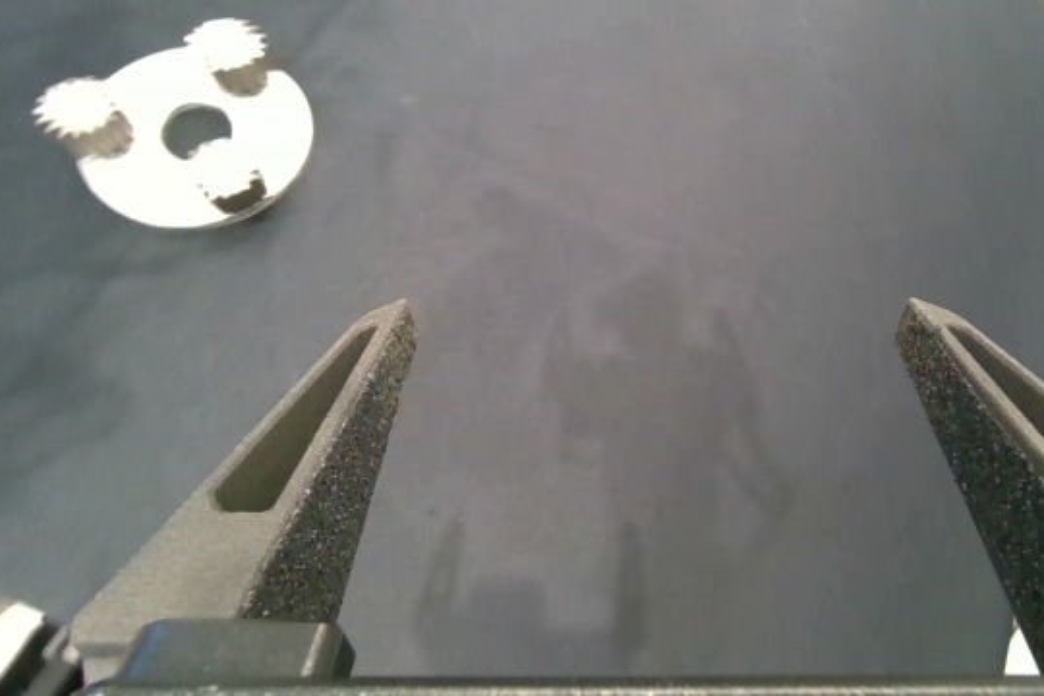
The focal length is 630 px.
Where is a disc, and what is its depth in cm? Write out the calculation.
Location: (273, 126)
Endpoints: (84, 180), (299, 90)
Size in pixels = sqrt((299 - 84)^2 + (180 - 90)^2) = 233 px
Actual size ≈ 11.0 cm
Depth = focal length * actual size / size in pixels = 630 * 11.0 / 233 = 29.7 cm
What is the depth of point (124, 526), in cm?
24.3
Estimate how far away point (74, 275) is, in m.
0.285
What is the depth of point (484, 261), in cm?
28.0
